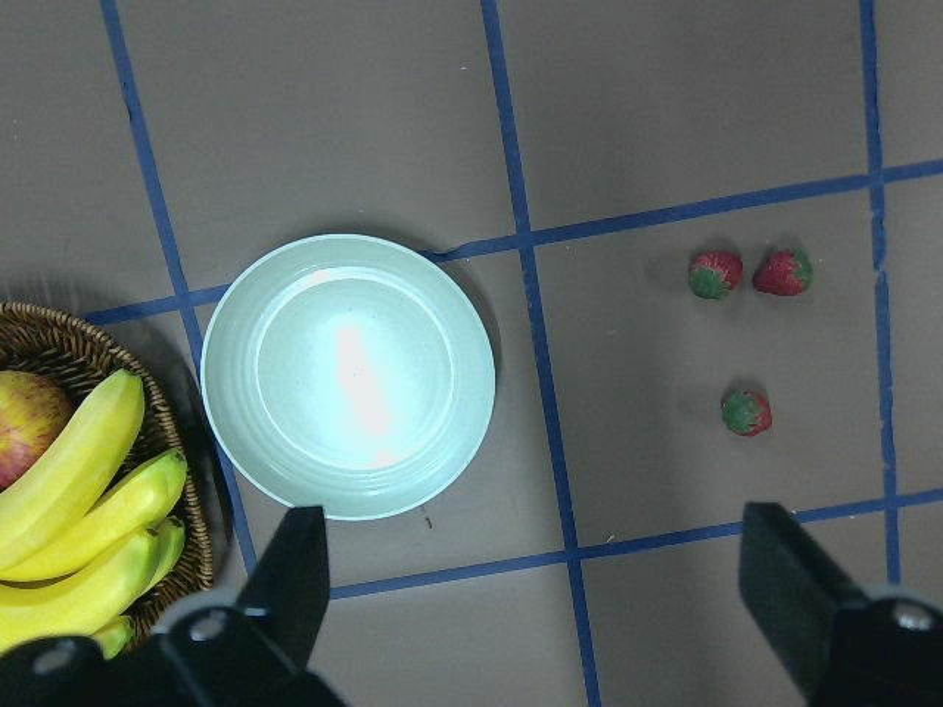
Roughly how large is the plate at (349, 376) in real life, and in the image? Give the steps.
Physical span ~ 19.7 cm
Edges: (201, 377), (495, 377)
Span in pixels = 495 - 201 = 294 px
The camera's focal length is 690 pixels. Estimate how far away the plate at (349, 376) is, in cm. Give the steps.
Distance = focal length * physical span / span in pixels = 690 * 19.7 / 294 = 46.2 cm
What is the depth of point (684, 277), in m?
0.47
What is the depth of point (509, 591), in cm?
52.0
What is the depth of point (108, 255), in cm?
46.5
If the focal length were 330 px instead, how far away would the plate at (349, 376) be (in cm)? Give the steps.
Distance = focal length * physical span / span in pixels = 330 * 19.7 / 294 = 22.1 cm
